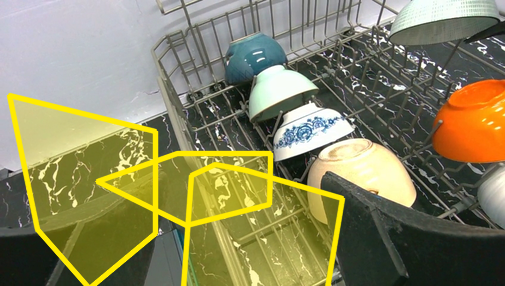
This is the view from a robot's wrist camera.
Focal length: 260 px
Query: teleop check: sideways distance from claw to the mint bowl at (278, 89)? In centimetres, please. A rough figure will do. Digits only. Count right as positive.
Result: 5
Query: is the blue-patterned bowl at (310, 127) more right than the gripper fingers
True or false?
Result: true
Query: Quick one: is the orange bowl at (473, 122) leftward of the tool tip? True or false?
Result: false
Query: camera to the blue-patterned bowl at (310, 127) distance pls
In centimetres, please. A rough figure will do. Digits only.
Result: 32
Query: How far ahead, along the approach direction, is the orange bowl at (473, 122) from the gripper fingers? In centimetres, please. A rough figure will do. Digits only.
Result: 11
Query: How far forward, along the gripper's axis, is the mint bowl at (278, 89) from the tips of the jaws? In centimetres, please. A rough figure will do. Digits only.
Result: 22
